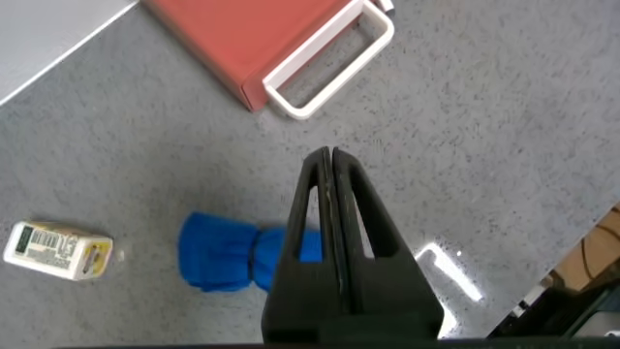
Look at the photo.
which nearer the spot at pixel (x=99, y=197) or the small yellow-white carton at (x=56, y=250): The small yellow-white carton at (x=56, y=250).
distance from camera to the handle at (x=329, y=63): 37.2cm.
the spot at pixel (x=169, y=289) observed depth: 33.1cm.
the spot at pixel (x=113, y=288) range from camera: 33.2cm.
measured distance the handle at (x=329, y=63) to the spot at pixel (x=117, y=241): 31.4cm.
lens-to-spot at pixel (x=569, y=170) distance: 34.3cm.
